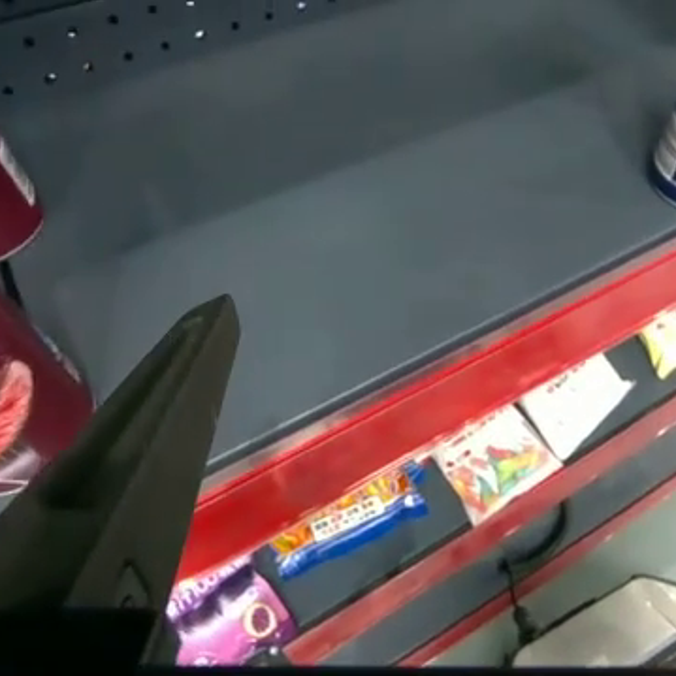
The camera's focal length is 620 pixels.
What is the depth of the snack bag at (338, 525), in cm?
63.6
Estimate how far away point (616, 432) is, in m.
0.754
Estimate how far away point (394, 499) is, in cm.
66.2
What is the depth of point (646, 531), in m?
1.210
